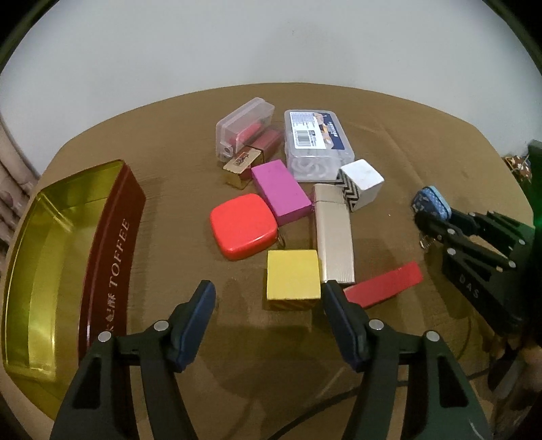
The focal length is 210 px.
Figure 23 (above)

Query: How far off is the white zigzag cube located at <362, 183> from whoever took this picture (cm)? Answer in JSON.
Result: {"answer_cm": 16.5}
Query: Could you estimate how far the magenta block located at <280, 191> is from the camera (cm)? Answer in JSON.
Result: {"answer_cm": 18.2}
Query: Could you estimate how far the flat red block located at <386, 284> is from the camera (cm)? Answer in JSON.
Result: {"answer_cm": 12.2}
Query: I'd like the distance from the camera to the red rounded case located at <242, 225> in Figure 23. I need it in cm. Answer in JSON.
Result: {"answer_cm": 16.7}
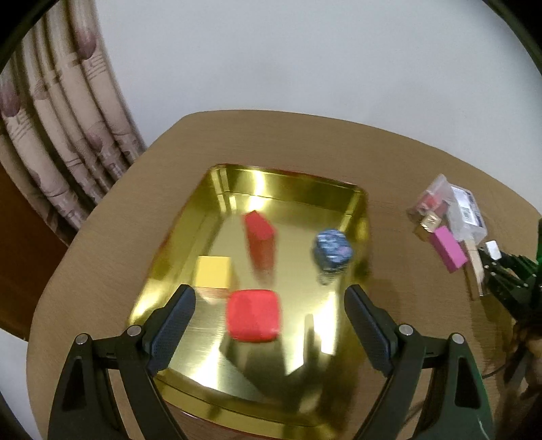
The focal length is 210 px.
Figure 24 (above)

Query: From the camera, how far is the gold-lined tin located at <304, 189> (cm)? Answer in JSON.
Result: {"answer_cm": 25.5}
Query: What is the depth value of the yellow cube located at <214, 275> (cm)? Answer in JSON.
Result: {"answer_cm": 17.7}
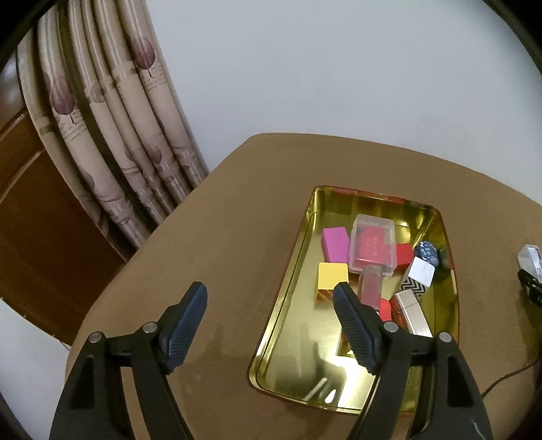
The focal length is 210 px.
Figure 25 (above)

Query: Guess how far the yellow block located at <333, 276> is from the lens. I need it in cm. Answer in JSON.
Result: {"answer_cm": 19.9}
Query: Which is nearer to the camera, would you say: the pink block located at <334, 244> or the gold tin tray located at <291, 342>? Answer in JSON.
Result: {"answer": "gold tin tray"}
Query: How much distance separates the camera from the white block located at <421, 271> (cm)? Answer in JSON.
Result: {"answer_cm": 18.0}
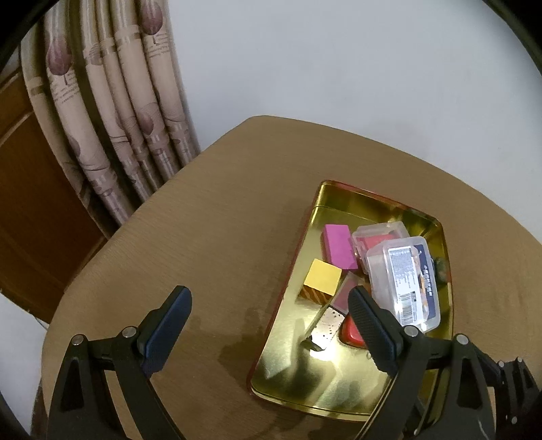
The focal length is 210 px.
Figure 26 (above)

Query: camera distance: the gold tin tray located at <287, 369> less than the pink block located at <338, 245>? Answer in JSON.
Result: {"answer": true}
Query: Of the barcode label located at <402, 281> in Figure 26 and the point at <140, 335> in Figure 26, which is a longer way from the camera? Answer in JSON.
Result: {"answer": "barcode label located at <402, 281> in Figure 26"}
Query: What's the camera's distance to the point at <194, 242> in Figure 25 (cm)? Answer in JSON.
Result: {"answer_cm": 31.8}
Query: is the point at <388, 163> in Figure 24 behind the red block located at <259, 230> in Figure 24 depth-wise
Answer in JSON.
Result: {"answer": true}
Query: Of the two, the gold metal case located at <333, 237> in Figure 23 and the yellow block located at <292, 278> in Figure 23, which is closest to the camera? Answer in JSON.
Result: {"answer": "yellow block"}
